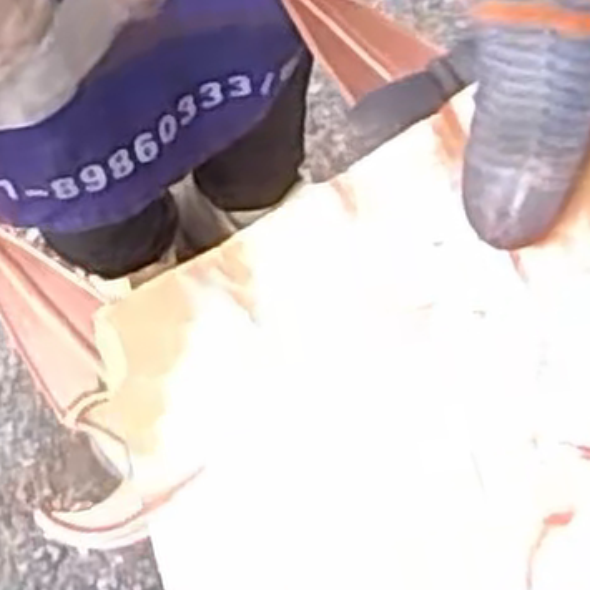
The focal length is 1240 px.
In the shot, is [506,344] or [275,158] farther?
[275,158]

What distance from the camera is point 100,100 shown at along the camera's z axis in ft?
1.84

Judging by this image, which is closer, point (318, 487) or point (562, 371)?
point (562, 371)

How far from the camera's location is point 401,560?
0.30 m

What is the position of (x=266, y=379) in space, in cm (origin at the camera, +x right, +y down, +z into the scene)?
(-0.7, 2.2, 32.1)

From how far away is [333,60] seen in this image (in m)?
0.42

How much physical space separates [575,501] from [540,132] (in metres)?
0.08

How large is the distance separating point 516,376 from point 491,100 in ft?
0.22

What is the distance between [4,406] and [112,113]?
20.65 inches

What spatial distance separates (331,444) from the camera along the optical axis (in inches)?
12.23

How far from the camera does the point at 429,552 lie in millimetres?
294

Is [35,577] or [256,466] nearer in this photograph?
[256,466]

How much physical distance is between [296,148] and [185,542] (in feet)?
2.17

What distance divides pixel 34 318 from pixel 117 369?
74mm

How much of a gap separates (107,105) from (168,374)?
0.879ft

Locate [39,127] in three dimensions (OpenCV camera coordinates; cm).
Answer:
(-11.4, -7.5, 55.7)

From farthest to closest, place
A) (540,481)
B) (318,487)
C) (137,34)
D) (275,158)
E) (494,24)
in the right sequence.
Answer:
(275,158)
(137,34)
(318,487)
(540,481)
(494,24)

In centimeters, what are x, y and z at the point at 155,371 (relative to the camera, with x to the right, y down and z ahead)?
(-3.7, 2.0, 32.8)

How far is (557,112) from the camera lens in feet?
0.83

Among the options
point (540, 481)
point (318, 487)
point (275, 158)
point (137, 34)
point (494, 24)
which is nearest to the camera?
point (494, 24)

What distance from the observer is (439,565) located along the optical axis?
11.49 inches

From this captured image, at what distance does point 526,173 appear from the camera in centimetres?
26.2

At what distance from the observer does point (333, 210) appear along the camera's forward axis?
0.32 meters
